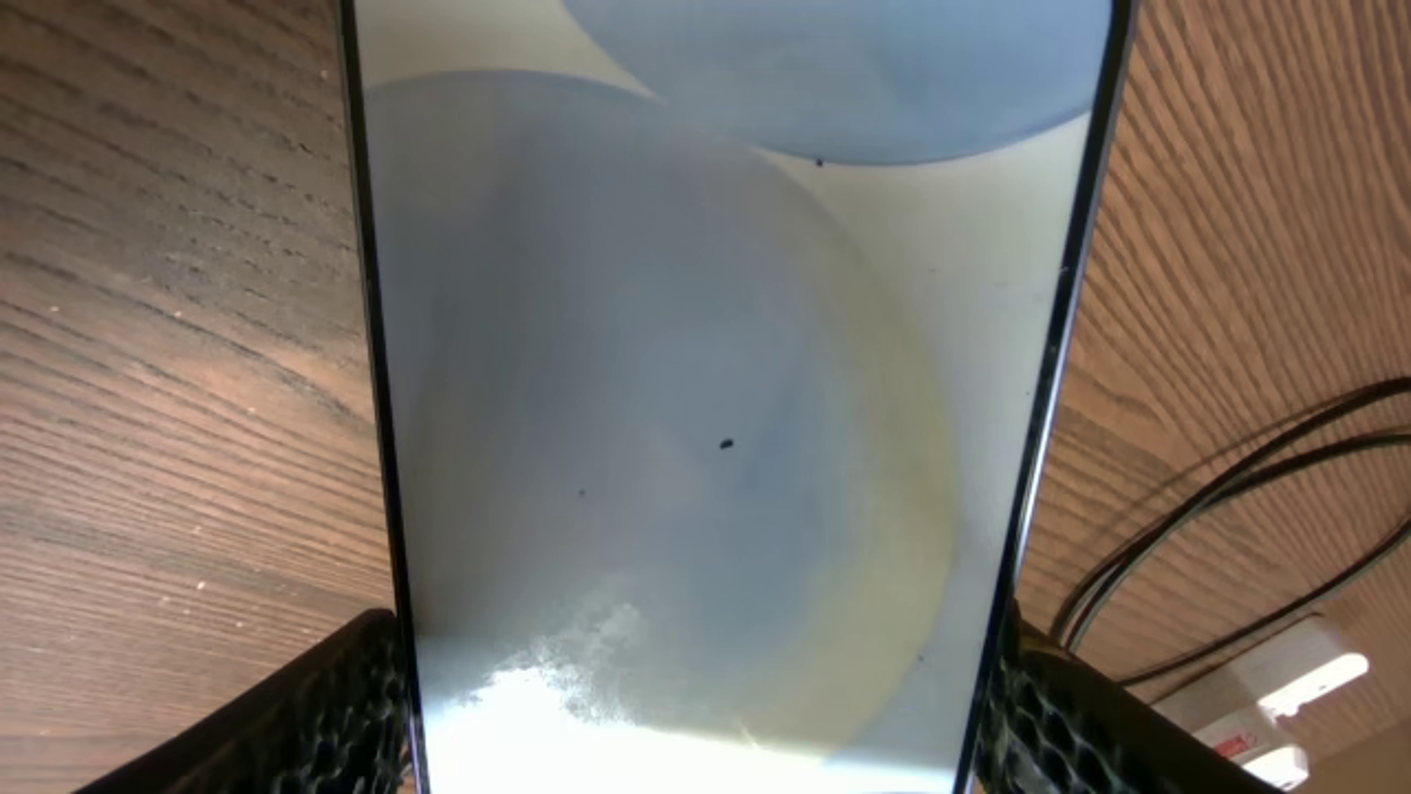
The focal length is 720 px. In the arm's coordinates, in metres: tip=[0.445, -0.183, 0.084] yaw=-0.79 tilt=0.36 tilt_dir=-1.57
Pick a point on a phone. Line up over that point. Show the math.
Phone: at (728, 208)
Where the gripper would land: (700, 651)
Error right in the picture ≈ 0.008 m
Error up in the picture ≈ 0.054 m
Picture right, in the arm's axes = (cos(yaw), sin(yaw)) = (cos(-0.79), sin(-0.79)) = (0.704, -0.710)
Picture up, in the arm's axes = (-sin(yaw), cos(yaw)) = (0.710, 0.704)
Move = error right × picture right + error up × picture up = 0.008 × (0.704, -0.710) + 0.054 × (0.710, 0.704) = (0.044, 0.032) m
New position = tip + move = (0.445, -0.183) + (0.044, 0.032) = (0.489, -0.151) m
Distance to move = √(0.044² + 0.032²) = 0.054 m
Already lined up (within 0.02 m)? 0.054 ≥ 0.02, so no
